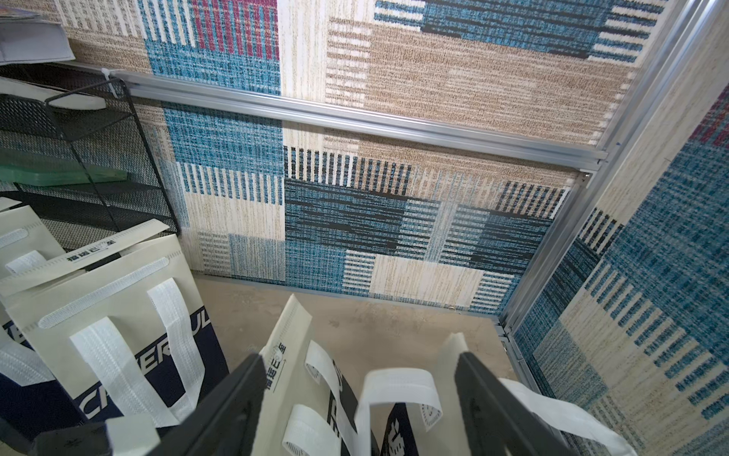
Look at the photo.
Please tell me the depth of the surface at (636, 253) as seen from the camera.
(A) 19 cm
(B) 78 cm
(C) 39 cm
C

Checking: how far is the surface at (334, 254) from my camera right now?
(A) 28 cm
(B) 130 cm
(C) 60 cm
C

How far back from the lens is the surface at (558, 96)?
(A) 41 cm
(B) 74 cm
(C) 23 cm
A

Give the depth of the surface at (597, 281) relative to the camera.
(A) 13 cm
(B) 82 cm
(C) 45 cm
(D) 24 cm
C

